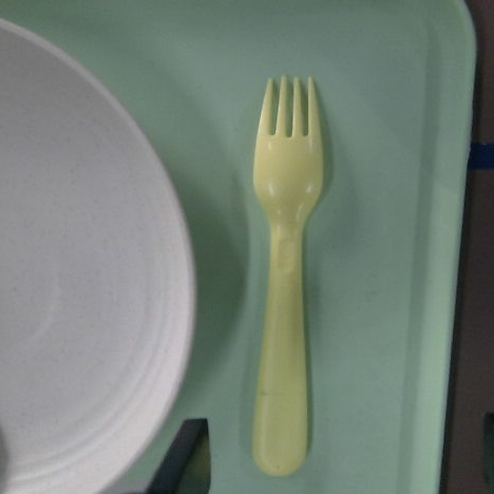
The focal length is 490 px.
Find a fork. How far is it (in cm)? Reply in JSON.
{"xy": [287, 158], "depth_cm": 19.0}
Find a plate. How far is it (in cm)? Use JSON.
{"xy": [80, 277], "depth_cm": 19.8}
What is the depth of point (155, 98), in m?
0.19
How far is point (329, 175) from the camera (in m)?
0.20
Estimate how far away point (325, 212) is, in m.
0.20
